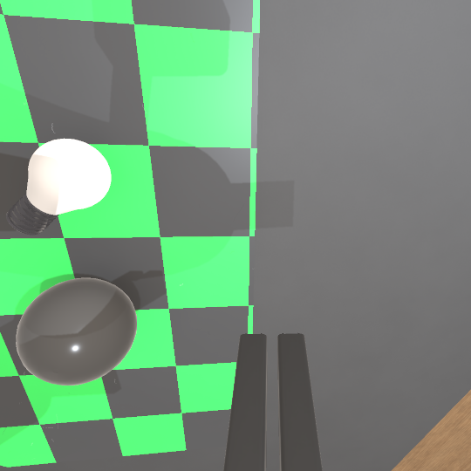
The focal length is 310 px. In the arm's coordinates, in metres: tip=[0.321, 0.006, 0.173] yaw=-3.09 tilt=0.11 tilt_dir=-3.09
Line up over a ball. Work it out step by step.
Ball: at (76, 331)
Where the gripper would land: (251, 211)
Error right in the image ≈ -0.087 m
Error up in the image ≈ -0.038 m
Image right, in the arm's axes = (cos(yaw), sin(yaw)) = (cos(-3.09), sin(-3.09)) = (-0.999, -0.052)
Image up, in the arm's axes = (-sin(yaw), cos(yaw)) = (0.052, -0.999)
Move = error right * image right + error up * image up = -0.087 * (-0.999, -0.052) + (-0.038) * (0.052, -0.999) = (0.085, 0.042) m
Target = tip + move = (0.321, 0.006) + (0.085, 0.042) = (0.406, 0.048) m
Length of the move = sqrt(0.085^2 + 0.042^2) = 0.095 m
Lined up already (within 0.02 m)? 0.095 >= 0.02, so no
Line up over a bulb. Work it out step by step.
Bulb: at (59, 184)
Where the gripper would land: (251, 211)
Error right in the image ≈ -0.084 m
Error up in the image ≈ 0.030 m
Image right, in the arm's axes = (cos(yaw), sin(yaw)) = (cos(-3.09), sin(-3.09)) = (-0.999, -0.052)
Image up, in the arm's axes = (-sin(yaw), cos(yaw)) = (0.052, -0.999)
Move = error right * image right + error up * image up = -0.084 * (-0.999, -0.052) + 0.030 * (0.052, -0.999) = (0.085, -0.026) m
Target = tip + move = (0.321, 0.006) + (0.085, -0.026) = (0.406, -0.020) m
Length of the move = sqrt(0.085^2 + (-0.026)^2) = 0.089 m
Lined up already (within 0.02 m)? 0.089 >= 0.02, so no
